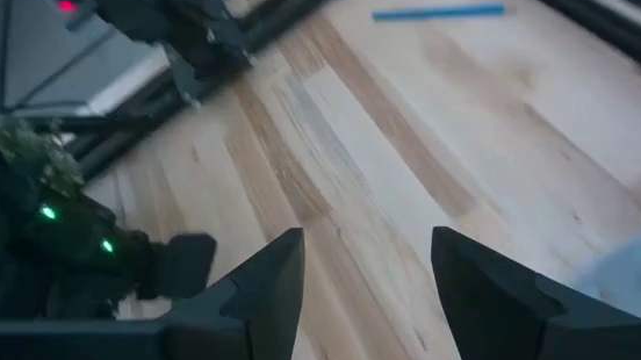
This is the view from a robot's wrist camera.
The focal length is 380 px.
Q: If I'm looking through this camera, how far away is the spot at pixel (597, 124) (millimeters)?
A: 331 mm.
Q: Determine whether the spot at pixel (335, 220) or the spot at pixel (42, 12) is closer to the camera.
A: The spot at pixel (335, 220).
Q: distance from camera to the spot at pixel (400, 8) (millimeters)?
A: 485 mm.
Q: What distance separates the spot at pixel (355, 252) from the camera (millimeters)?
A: 377 mm.
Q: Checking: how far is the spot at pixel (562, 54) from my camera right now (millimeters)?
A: 370 mm.
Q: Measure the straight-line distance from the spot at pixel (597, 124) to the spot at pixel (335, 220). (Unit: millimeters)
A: 263 mm.
